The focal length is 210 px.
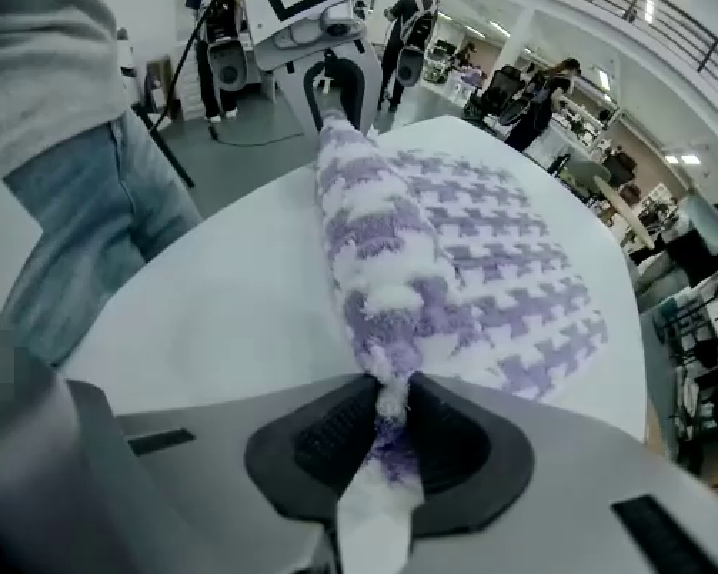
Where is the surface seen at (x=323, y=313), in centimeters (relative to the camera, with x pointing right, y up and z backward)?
(-2.9, -2.1, -17.5)

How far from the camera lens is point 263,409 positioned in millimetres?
71

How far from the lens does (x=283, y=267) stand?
0.186m

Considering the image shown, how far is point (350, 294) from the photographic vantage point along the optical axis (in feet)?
0.415

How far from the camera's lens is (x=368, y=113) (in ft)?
0.599

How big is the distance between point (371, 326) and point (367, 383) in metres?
0.030

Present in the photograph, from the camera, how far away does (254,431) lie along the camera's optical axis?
2.31 inches

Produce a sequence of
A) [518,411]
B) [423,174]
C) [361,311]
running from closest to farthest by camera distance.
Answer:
1. [518,411]
2. [361,311]
3. [423,174]

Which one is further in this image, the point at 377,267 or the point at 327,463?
the point at 377,267

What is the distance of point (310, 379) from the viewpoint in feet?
0.497

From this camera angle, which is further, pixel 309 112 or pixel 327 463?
pixel 309 112

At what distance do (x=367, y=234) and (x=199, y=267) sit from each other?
0.507 ft

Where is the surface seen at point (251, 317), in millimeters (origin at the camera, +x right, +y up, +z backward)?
(-83, -24, -164)

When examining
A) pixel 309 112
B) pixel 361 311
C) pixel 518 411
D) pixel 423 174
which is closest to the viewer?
pixel 518 411

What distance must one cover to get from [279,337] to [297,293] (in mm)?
38

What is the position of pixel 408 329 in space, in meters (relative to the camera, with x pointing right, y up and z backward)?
(0.027, -0.023, -0.115)

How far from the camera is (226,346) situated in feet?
0.499

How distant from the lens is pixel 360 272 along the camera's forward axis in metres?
0.126

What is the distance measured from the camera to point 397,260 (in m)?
0.123

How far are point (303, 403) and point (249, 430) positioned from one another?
24 mm

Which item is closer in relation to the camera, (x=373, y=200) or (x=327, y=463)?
(x=327, y=463)

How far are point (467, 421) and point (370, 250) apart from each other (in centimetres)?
9.7

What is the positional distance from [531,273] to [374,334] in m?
0.252
